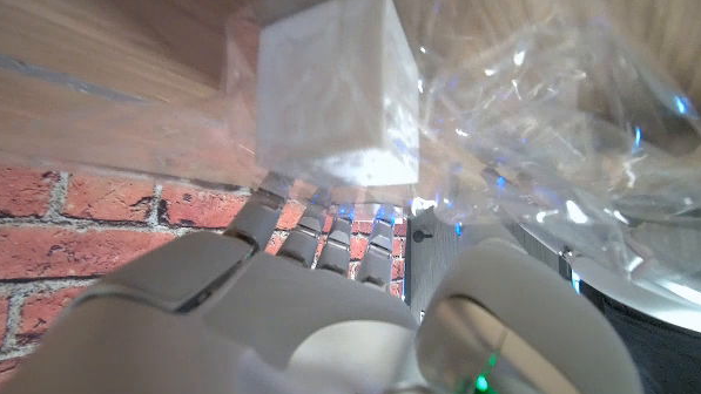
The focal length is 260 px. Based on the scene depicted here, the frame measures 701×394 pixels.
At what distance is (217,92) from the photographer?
0.16 meters

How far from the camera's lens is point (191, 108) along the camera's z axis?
0.600ft

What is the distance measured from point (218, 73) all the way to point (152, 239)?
0.36m

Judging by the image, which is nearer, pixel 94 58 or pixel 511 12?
pixel 511 12

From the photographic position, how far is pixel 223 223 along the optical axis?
1.539 ft

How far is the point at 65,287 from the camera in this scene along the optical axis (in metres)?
0.33

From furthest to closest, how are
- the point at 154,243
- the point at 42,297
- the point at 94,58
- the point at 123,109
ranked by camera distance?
1. the point at 154,243
2. the point at 42,297
3. the point at 123,109
4. the point at 94,58

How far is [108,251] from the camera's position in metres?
0.36

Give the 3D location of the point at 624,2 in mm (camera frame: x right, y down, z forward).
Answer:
(96, -63, 93)

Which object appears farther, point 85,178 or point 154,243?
point 154,243

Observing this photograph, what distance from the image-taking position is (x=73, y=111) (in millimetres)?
196

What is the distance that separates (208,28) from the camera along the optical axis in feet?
0.37

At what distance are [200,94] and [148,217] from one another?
12.62 inches

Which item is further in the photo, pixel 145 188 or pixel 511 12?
pixel 145 188

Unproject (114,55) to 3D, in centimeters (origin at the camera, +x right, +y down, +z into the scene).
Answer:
(-11.5, -6.3, 13.2)

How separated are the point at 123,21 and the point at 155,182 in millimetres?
358

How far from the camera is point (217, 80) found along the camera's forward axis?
0.489 feet

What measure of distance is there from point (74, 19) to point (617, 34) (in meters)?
0.21

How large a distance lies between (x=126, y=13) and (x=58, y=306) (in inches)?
15.53

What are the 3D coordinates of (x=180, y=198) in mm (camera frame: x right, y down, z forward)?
(-272, 3, 423)

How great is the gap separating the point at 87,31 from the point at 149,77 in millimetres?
34

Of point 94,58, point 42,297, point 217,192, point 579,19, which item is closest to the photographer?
point 579,19

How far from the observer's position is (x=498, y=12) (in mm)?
96
